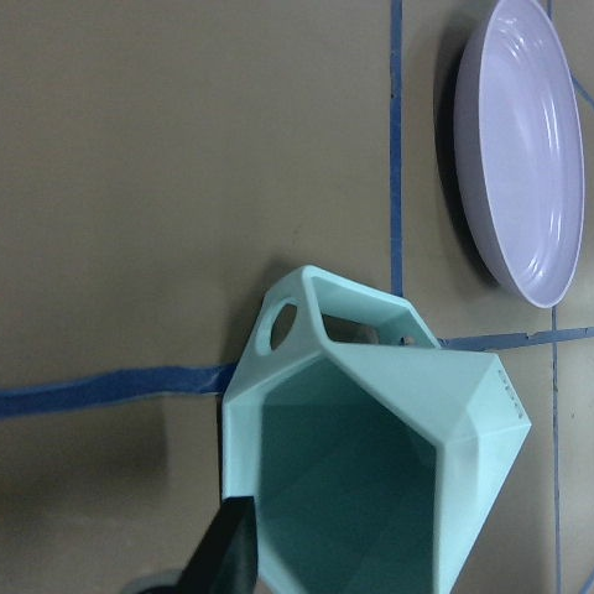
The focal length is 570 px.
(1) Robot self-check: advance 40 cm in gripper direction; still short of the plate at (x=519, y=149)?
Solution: no
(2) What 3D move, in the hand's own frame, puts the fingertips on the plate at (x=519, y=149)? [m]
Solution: 0.081 m to the right; 0.135 m up; 0.261 m forward
